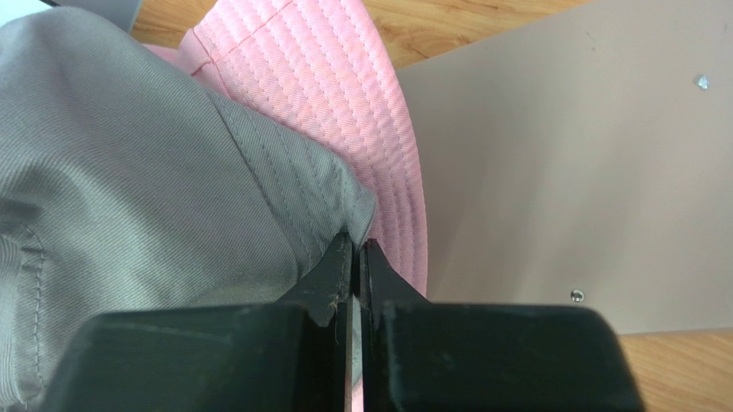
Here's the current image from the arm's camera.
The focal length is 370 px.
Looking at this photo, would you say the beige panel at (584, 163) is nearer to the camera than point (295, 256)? no
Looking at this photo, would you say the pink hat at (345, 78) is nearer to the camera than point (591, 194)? yes
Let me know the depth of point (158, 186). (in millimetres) It's about 137 mm away.
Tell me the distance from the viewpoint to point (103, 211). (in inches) 5.0 in.
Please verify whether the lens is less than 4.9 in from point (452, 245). no
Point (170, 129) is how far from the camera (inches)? Its depth is about 5.9 in.
